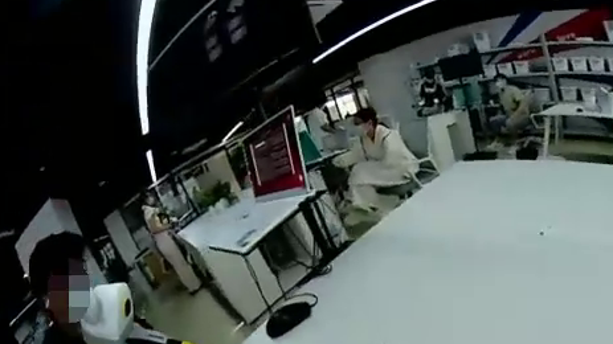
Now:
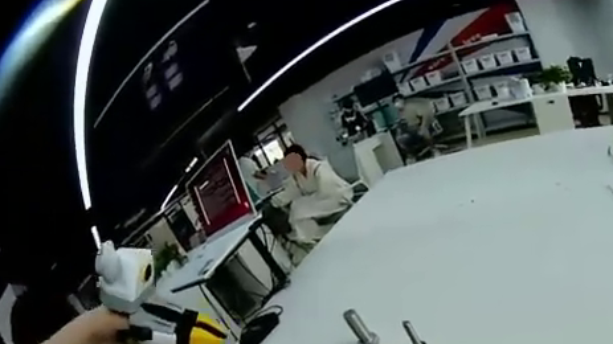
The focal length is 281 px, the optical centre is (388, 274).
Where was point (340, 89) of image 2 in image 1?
[425, 57]
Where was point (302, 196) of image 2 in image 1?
[366, 161]
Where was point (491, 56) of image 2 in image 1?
[583, 59]
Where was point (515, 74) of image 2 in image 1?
[604, 84]
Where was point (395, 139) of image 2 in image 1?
[475, 119]
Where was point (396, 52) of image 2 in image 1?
[487, 32]
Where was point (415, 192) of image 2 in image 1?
[482, 198]
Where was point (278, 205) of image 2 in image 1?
[340, 165]
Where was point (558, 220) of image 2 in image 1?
out of view
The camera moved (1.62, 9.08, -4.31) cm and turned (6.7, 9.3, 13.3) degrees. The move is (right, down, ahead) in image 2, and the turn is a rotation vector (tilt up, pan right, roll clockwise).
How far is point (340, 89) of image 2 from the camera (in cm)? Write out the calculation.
In image 1: (425, 57)
Lens distortion: too large to triangulate
Depth by eye ≈ 452.7 cm
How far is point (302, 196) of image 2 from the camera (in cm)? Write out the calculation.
In image 1: (366, 161)
Lens distortion: too large to triangulate
Depth by eye ≈ 242.9 cm
